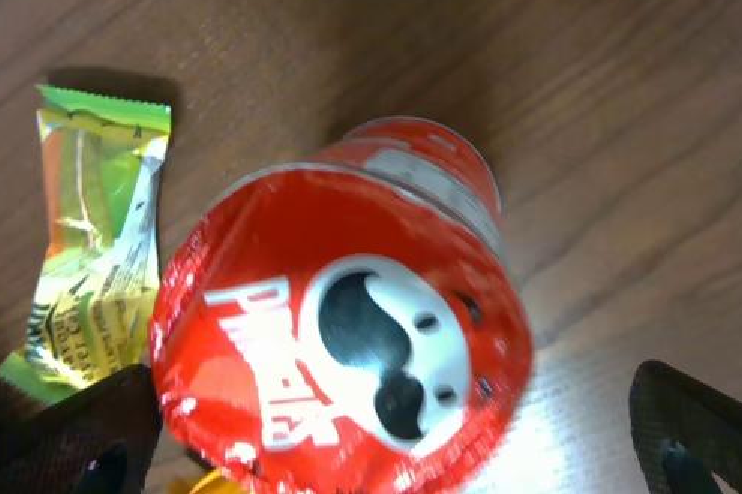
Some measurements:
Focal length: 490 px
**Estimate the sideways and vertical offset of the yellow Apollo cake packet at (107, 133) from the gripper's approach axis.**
Move 10.2 cm to the left and 2.7 cm up.

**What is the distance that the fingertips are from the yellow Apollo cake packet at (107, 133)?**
About 14.6 cm straight-line.

